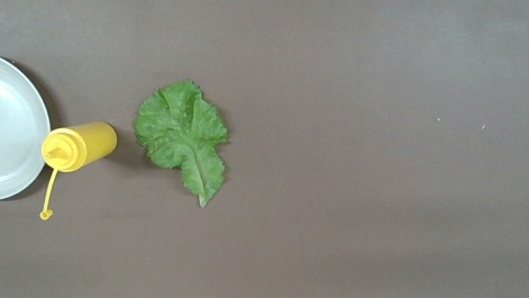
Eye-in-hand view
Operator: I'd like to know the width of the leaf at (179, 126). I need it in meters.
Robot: 0.142
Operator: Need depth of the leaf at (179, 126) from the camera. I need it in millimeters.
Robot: 583
